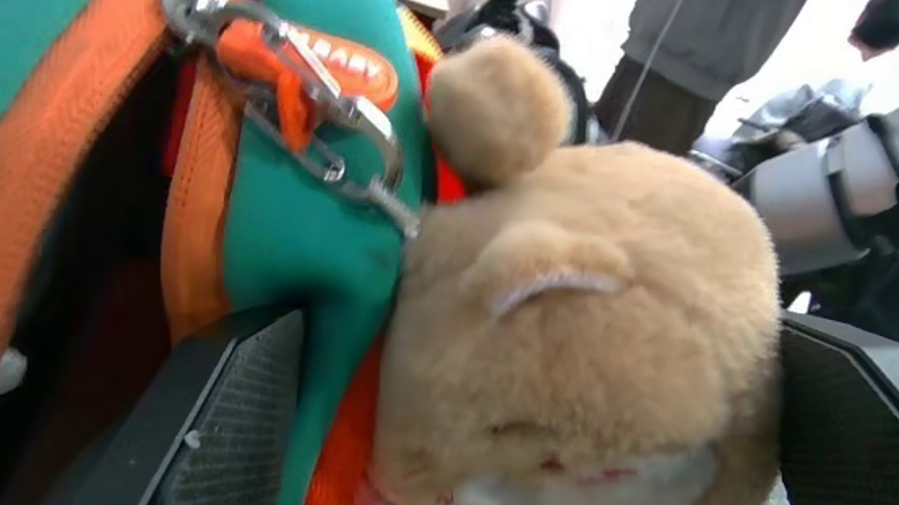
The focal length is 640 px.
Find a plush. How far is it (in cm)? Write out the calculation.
Pixel: (588, 364)
Opposite edges: (400, 293), (777, 359)
Apparent size = √((777 - 400)² + (359 - 293)²) = 383 px
True size ≈ 5.4 cm
Distance = focal length × true size / apparent size = 640 × 5.4 / 383 = 9.0 cm
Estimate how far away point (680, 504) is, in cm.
9.3
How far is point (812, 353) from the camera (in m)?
0.081
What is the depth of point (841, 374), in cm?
7.6
